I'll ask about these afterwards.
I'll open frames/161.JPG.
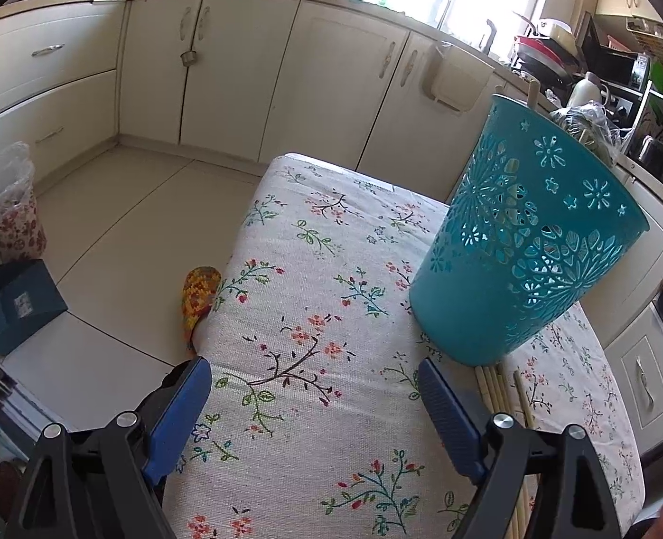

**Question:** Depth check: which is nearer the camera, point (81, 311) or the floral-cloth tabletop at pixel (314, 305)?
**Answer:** floral-cloth tabletop at pixel (314, 305)

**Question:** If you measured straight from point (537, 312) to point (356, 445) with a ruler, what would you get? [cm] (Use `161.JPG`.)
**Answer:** 12.8

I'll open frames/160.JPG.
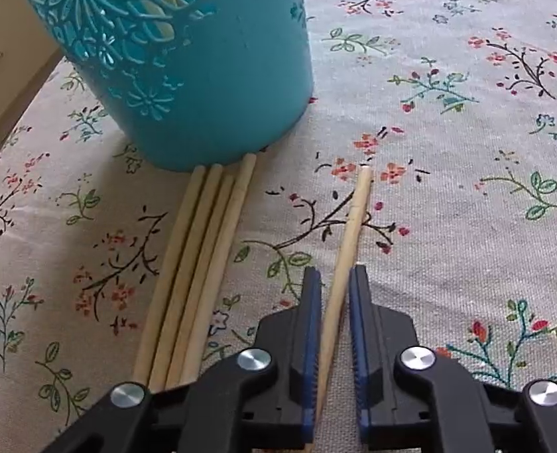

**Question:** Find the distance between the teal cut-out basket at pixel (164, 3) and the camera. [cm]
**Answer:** 11.1

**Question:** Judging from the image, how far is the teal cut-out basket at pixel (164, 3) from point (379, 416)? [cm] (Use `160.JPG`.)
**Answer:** 12.5

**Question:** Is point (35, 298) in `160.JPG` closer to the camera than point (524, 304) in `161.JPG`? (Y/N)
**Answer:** N

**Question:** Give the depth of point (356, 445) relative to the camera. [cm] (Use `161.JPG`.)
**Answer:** 12.5

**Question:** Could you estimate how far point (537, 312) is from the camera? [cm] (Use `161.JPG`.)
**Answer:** 14.3

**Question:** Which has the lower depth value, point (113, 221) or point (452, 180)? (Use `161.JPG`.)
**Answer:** point (113, 221)

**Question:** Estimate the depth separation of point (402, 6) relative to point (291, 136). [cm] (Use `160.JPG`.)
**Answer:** 3.9

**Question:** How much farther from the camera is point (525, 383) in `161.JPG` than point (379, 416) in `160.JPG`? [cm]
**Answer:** 12.6

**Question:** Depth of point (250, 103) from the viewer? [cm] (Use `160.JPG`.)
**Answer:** 15.9

